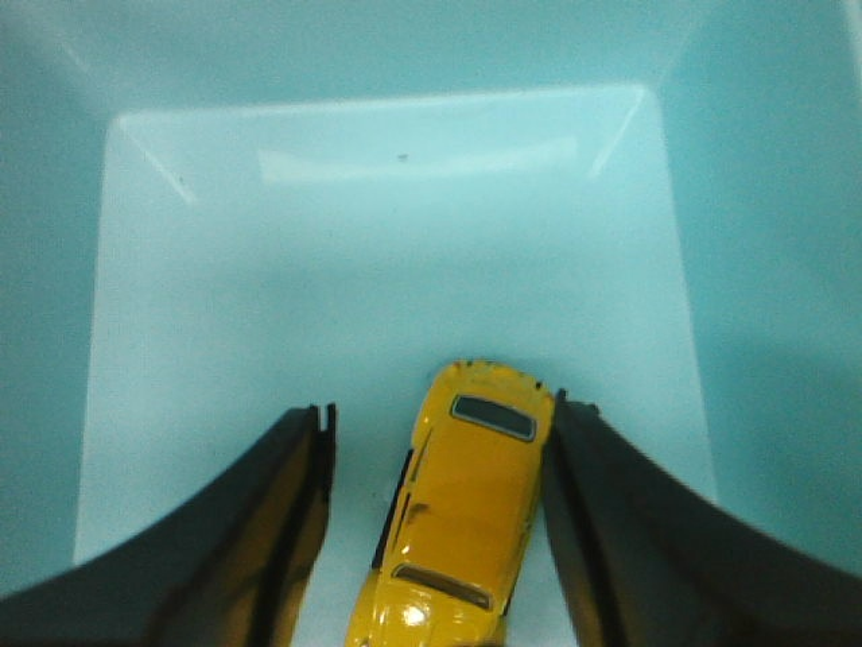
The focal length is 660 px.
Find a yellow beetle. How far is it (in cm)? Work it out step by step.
Position in the image: (438, 587)
Opposite edges: (394, 497), (528, 531)
Apparent span = √((528 − 394)² + (531 − 497)²) = 138 px
Physical span ≈ 4.1 cm
Depth = focal length × physical span ÷ apparent span = 660 × 4.1 ÷ 138 = 19.6 cm
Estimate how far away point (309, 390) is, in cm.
24.0
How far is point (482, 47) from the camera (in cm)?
23.5
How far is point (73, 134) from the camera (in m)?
0.236
